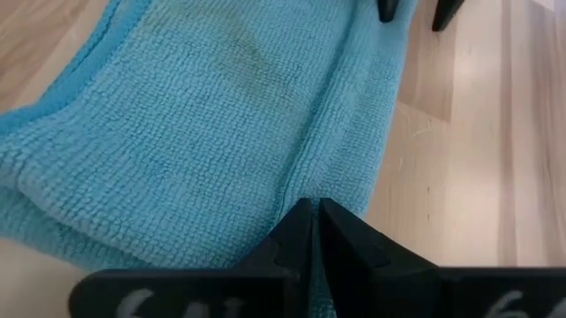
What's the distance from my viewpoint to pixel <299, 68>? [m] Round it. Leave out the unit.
0.13
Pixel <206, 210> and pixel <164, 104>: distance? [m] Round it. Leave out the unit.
0.04
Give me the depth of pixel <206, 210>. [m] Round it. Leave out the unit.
0.10
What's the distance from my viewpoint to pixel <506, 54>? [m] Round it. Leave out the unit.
0.18
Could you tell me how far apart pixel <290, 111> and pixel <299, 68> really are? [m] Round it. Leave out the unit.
0.02
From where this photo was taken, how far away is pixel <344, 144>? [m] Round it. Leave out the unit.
0.12
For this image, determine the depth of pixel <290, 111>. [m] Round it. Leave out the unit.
0.12
